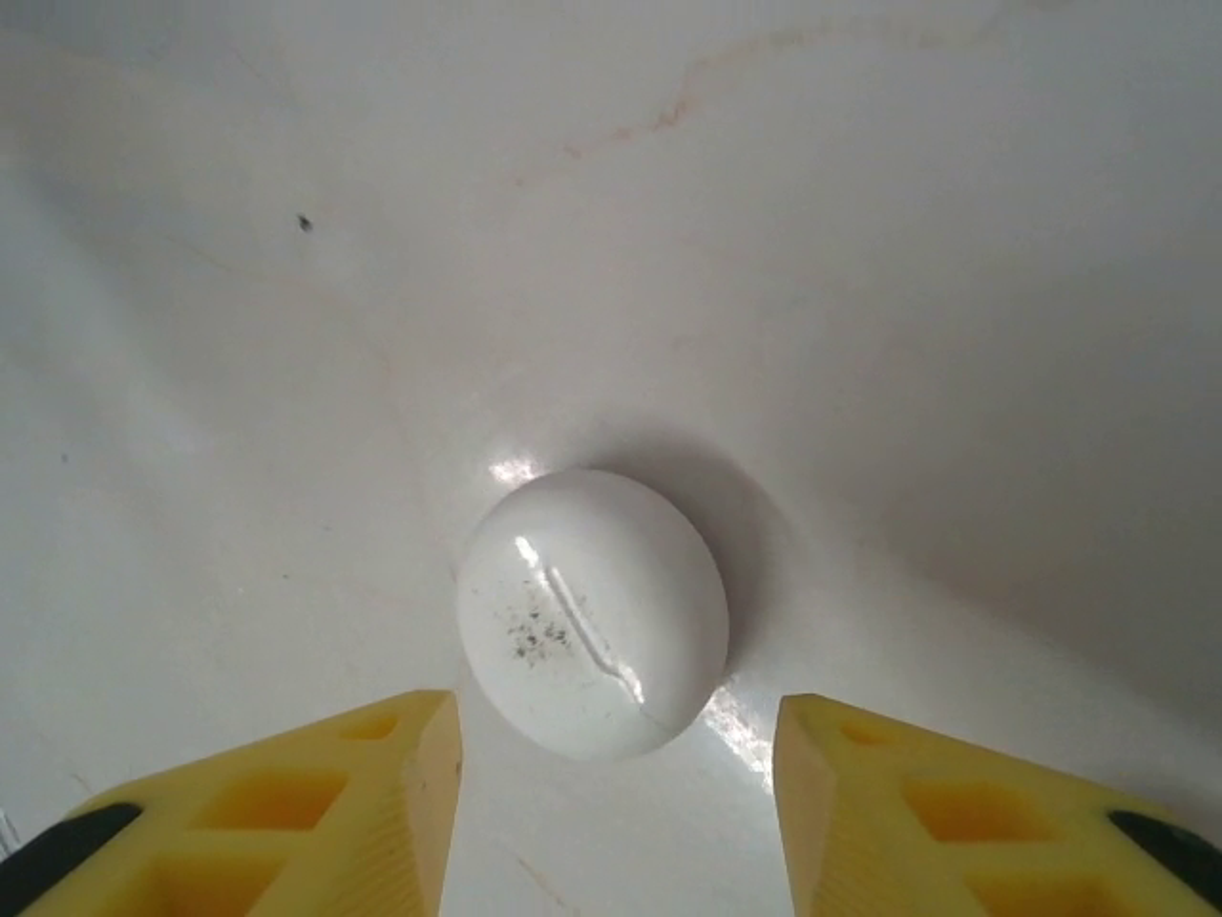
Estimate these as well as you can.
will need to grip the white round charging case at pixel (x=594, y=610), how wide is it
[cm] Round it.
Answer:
~5 cm
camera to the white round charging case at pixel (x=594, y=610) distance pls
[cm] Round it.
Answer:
~12 cm
